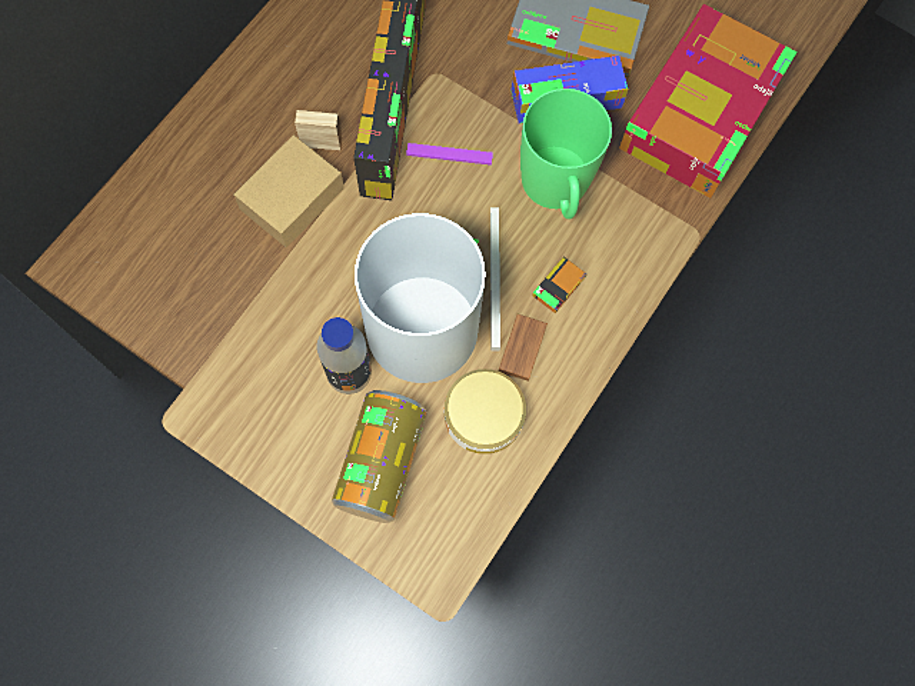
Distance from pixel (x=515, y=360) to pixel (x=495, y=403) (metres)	0.06 meters
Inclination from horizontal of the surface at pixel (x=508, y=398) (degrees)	0 degrees
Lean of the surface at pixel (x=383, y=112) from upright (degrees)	90 degrees
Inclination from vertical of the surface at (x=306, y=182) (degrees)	90 degrees
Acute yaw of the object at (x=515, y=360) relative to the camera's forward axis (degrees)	15 degrees
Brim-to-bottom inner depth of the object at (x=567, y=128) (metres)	0.11 meters
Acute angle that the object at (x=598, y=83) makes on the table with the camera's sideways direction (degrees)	10 degrees
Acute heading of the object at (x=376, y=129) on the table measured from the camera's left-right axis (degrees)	82 degrees
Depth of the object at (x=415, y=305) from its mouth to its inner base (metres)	0.17 meters
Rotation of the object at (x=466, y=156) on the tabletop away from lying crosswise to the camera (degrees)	7 degrees
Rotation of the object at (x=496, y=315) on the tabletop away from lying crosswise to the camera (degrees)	90 degrees
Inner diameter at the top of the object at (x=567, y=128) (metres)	0.09 meters
